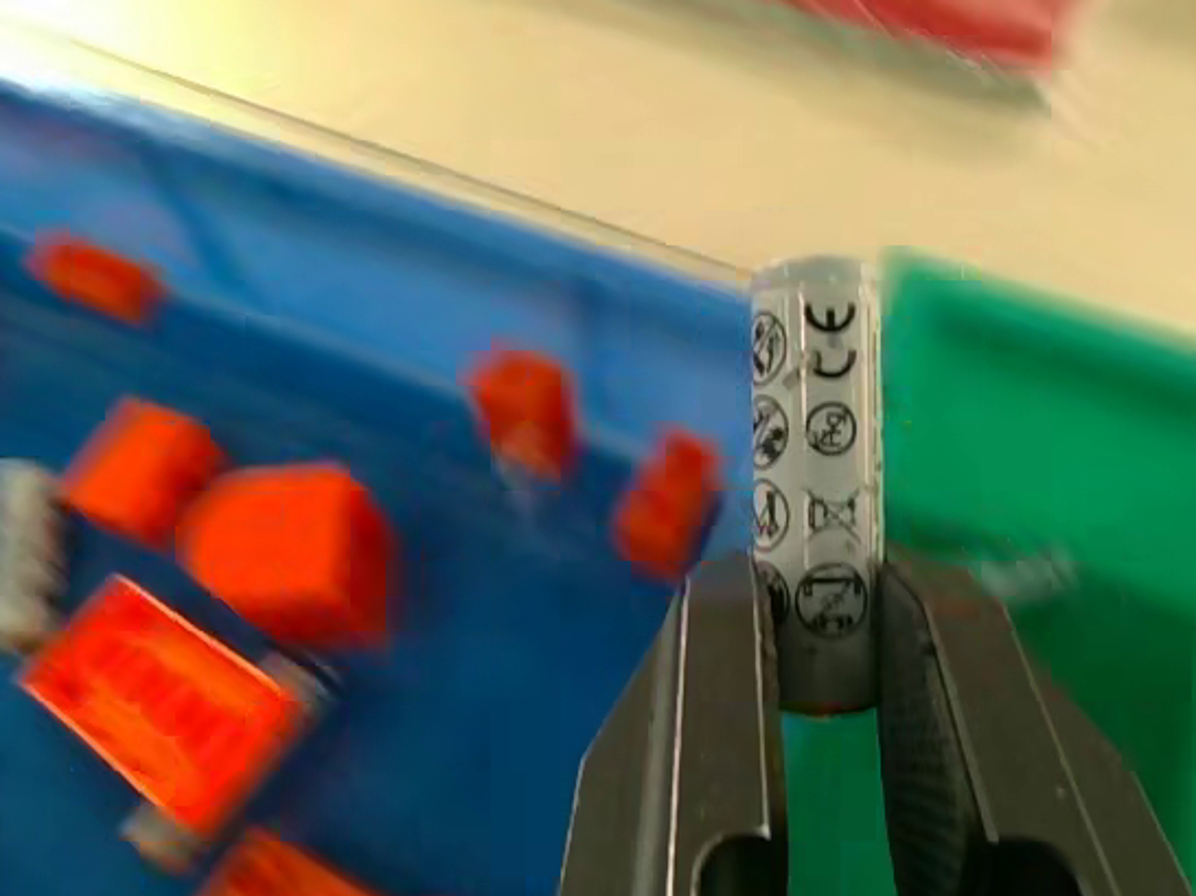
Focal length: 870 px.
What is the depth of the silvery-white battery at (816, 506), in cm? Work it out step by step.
Actual span ≈ 4.7 cm
Edges: (813, 257), (820, 712)
Span in the image = √((820 − 813)² + (712 − 257)²) = 455 px
Distance = focal length × actual span / span in the image = 870 × 4.7 / 455 = 9.0 cm
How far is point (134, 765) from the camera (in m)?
0.187
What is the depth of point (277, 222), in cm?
26.6
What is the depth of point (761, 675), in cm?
6.9
